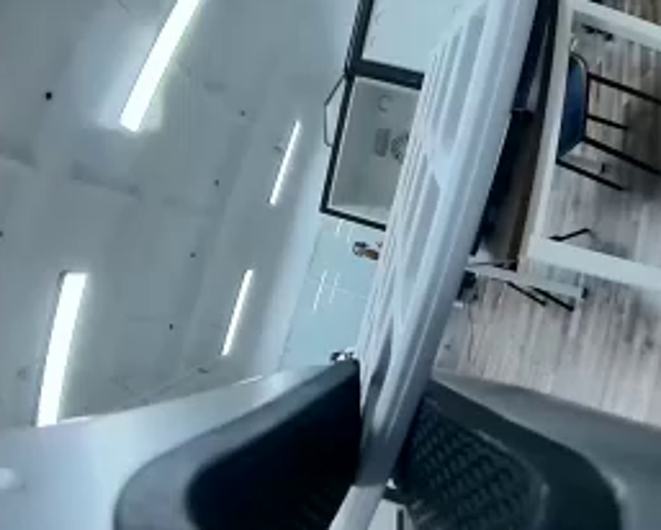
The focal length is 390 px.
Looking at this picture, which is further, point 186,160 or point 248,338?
point 248,338

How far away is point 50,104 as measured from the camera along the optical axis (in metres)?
2.319

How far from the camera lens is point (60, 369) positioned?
91.97 inches

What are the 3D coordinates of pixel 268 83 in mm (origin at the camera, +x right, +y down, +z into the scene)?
(-841, -2297, 4614)

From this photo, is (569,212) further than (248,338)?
No

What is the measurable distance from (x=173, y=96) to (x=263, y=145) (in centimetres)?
170.6

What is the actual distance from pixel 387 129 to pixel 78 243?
10.174ft

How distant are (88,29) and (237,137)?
262.7cm

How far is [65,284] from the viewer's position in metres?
2.156

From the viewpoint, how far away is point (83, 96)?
2545 mm

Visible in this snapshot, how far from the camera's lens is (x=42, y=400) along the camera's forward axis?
227.0cm

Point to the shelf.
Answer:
[441, 176]

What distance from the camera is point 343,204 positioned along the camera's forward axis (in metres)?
1.099

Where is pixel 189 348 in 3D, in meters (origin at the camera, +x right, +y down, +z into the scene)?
(-1.989, 1.210, 5.496)

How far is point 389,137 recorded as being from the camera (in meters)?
1.125

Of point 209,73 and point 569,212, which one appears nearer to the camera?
point 569,212

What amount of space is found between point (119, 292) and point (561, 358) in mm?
3918

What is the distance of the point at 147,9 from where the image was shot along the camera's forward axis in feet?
8.662
